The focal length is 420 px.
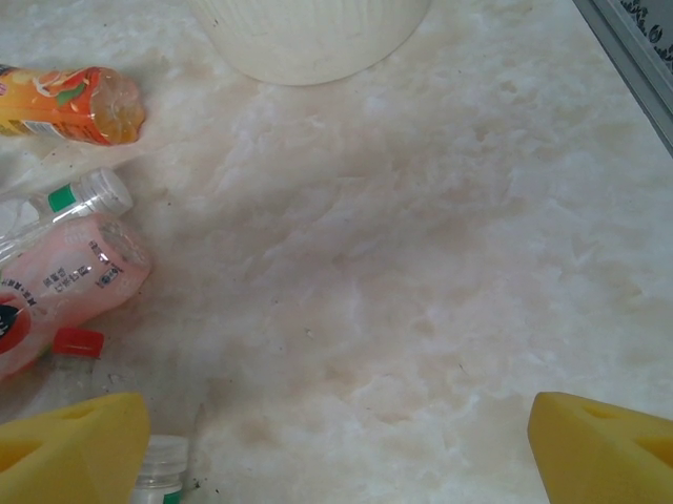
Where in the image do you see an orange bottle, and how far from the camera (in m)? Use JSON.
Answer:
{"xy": [63, 103], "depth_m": 0.328}

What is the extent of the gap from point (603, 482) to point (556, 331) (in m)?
0.22

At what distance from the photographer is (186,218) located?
1.128ft

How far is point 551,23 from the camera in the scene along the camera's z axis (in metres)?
0.34

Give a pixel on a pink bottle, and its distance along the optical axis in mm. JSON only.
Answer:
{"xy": [74, 272], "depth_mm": 275}

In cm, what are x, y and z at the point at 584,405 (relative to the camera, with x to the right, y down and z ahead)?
(4.9, 3.0, 8.2)

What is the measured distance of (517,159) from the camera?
311 millimetres

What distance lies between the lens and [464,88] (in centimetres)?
33.8

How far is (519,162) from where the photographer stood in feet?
1.02

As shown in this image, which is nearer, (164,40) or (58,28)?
(164,40)

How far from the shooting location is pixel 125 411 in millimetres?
85

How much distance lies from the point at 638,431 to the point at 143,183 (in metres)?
0.38

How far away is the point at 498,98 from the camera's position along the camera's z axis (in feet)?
1.08

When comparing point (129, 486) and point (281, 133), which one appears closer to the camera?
point (129, 486)

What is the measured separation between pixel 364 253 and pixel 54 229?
0.725 ft

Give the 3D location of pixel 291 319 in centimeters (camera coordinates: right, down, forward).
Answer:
(-3.3, 4.6, 30.2)

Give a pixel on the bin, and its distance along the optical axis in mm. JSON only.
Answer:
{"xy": [304, 37], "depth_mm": 307}

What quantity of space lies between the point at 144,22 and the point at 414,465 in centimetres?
48.0

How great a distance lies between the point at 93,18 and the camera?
17.30 inches
